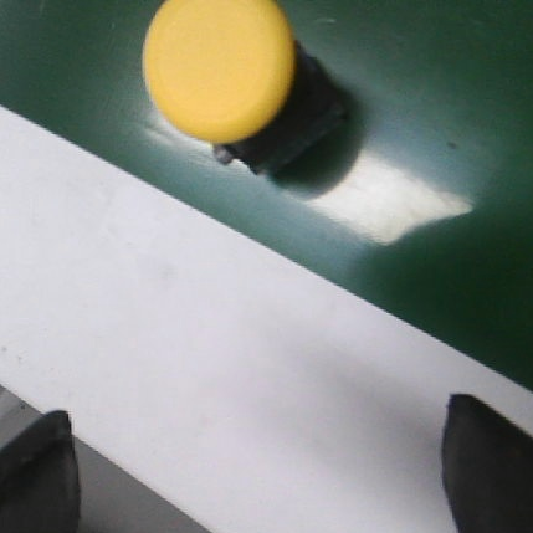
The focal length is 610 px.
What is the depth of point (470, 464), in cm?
10.2
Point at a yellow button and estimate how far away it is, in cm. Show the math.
Position in the image: (220, 56)
Opposite edges: (144, 71), (293, 71)
Size in pixels = 293 − 144 = 149 px
Actual size ≈ 3.3 cm
Distance from the camera = focal length × actual size / size in pixels = 610 × 3.3 / 149 = 13.5 cm
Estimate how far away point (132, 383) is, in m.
0.310
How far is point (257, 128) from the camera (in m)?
0.137
